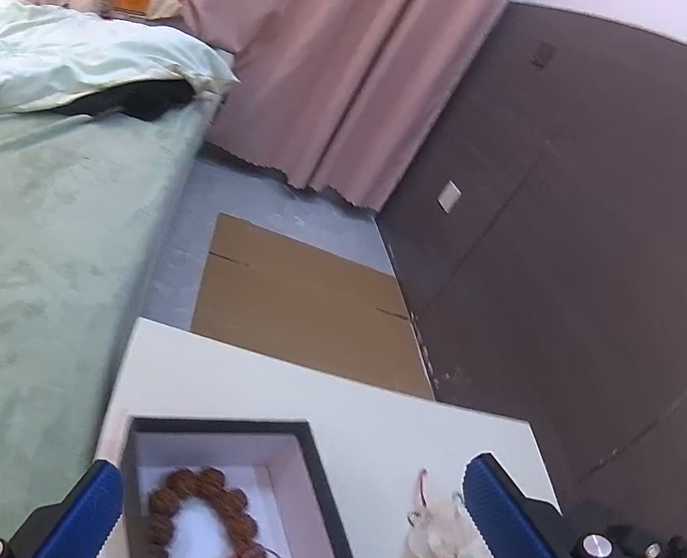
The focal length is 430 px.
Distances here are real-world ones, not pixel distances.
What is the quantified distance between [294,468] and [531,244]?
98.7cm

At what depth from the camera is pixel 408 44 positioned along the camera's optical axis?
1.42 meters

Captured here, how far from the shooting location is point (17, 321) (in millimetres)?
244

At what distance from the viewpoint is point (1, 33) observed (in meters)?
0.62

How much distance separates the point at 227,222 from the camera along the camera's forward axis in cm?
135.8

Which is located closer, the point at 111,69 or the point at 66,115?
the point at 66,115

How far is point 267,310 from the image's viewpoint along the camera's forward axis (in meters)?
1.12

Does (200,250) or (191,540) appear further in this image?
(200,250)

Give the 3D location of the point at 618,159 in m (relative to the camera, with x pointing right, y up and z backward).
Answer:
(0.662, 0.305, -0.843)

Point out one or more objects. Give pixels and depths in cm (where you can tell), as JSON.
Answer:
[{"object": "white table", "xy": [294, 388], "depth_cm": 33.9}, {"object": "brown bead bracelet", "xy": [204, 555]}, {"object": "black box", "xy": [335, 547], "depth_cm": 19.4}, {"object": "dark wall panel", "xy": [606, 276], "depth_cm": 80.3}]

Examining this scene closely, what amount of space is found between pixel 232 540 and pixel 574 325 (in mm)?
861

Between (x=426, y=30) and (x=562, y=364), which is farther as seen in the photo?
(x=426, y=30)

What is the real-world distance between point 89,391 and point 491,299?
1.05 m

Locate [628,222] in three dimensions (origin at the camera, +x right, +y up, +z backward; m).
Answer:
(0.629, 0.144, -0.782)

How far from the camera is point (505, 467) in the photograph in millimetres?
391

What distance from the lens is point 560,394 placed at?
811 mm

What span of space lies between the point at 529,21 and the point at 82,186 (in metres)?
1.58

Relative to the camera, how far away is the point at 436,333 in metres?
1.29
